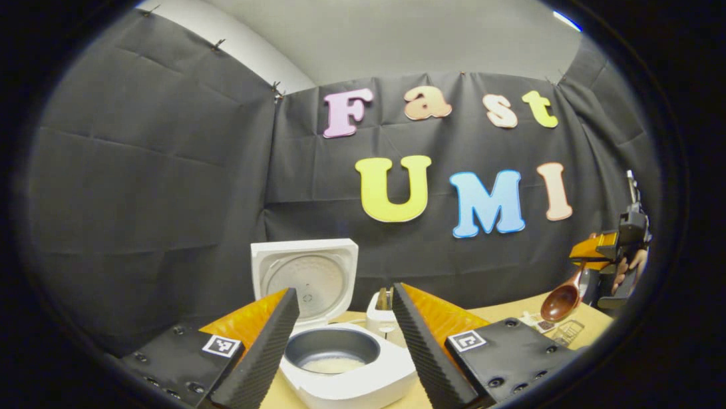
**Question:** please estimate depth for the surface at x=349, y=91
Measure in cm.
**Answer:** 116.9 cm

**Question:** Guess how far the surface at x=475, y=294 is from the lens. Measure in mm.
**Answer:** 800 mm

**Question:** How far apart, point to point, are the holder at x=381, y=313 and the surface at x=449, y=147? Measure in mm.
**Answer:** 846 mm

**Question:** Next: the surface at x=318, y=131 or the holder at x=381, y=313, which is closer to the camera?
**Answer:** The holder at x=381, y=313

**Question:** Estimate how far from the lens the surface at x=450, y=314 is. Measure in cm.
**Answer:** 9.9 cm

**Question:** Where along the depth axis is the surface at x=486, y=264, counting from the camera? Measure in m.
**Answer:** 0.802 m

